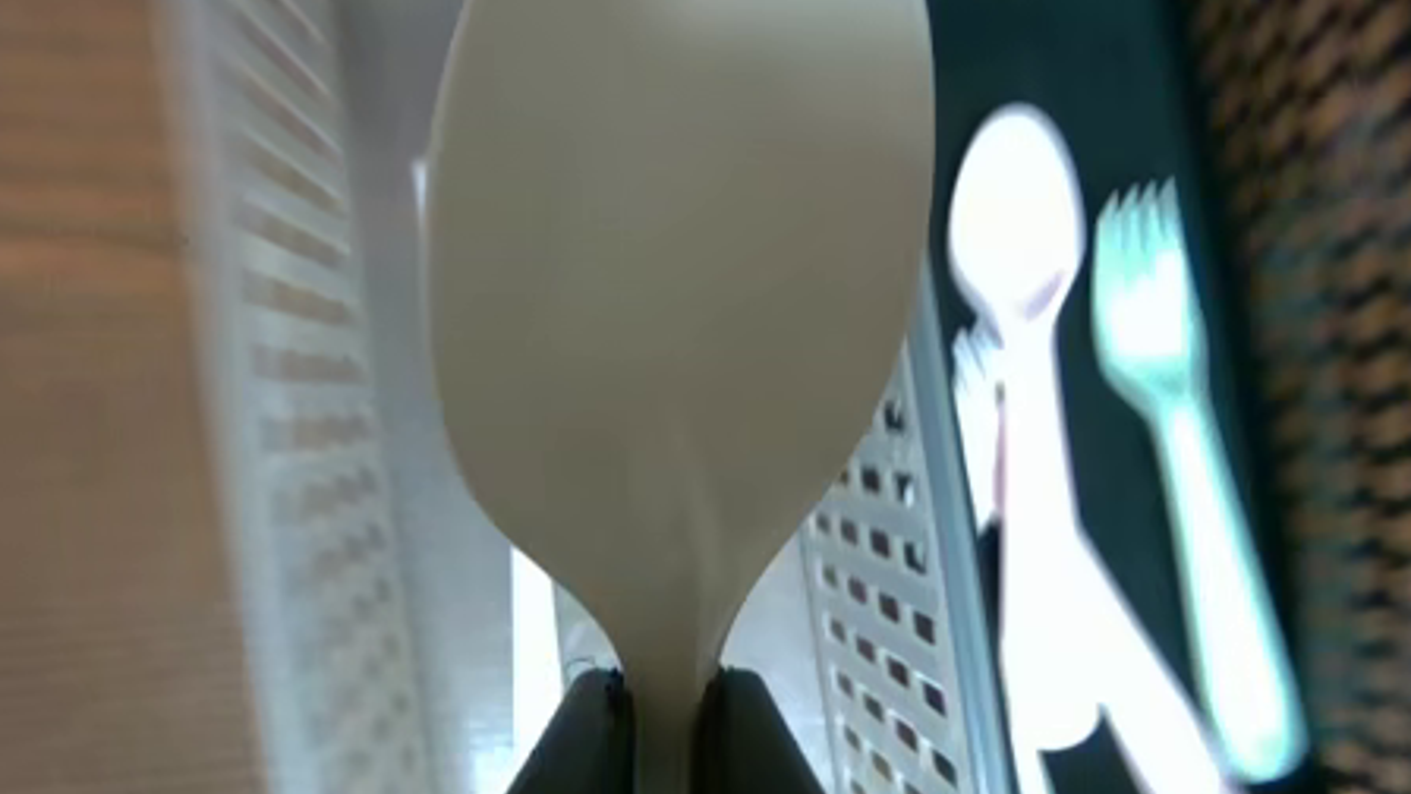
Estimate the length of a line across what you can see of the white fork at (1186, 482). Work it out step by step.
Physical size ≈ 16.0 cm
Edge pixels: (1117, 199), (1260, 781)
Size in the image = √((1260 - 1117)² + (781 - 199)²) = 599 px
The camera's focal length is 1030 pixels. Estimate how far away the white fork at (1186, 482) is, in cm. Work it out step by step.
Depth = focal length × physical size / size in the image = 1030 × 16.0 / 599 = 27.5 cm
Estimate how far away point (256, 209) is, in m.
0.264
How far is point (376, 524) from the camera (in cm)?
26.3
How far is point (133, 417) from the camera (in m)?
0.259
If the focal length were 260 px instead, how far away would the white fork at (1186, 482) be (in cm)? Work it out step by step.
Depth = focal length × physical size / size in the image = 260 × 16.0 / 599 = 6.9 cm
